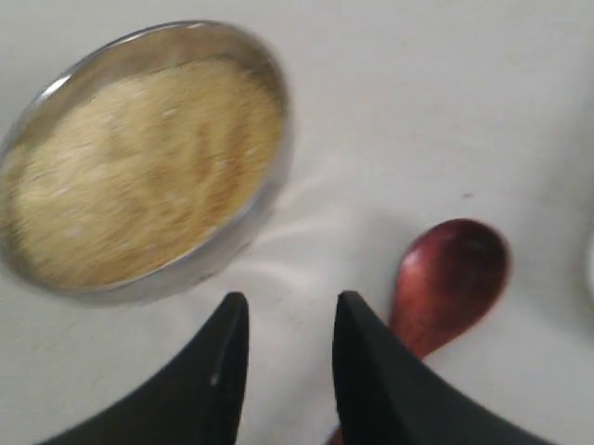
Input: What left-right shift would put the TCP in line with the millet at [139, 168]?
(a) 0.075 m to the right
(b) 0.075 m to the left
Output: (b)
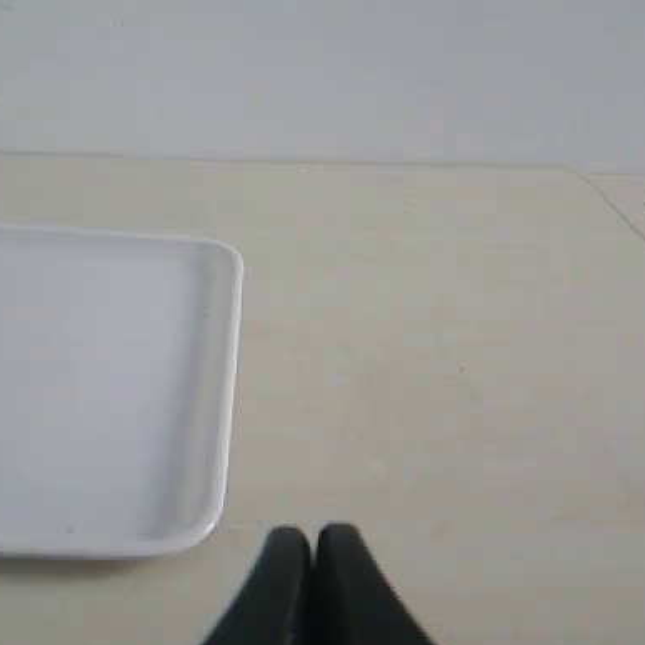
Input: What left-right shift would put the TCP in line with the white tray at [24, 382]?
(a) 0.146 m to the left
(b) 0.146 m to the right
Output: (a)
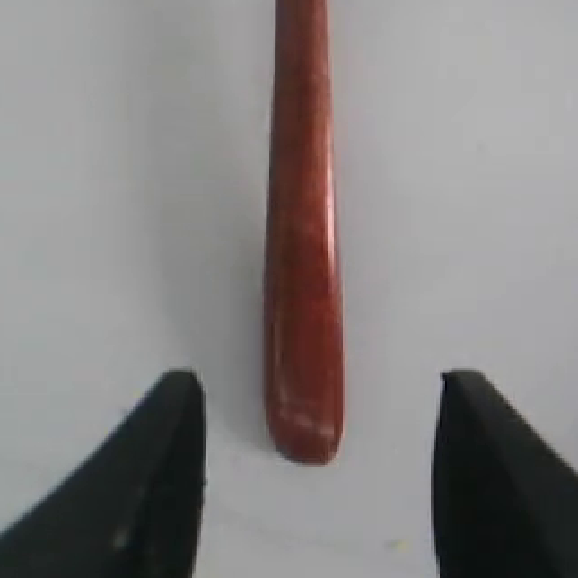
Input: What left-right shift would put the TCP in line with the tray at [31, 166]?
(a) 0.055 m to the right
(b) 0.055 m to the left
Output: (b)
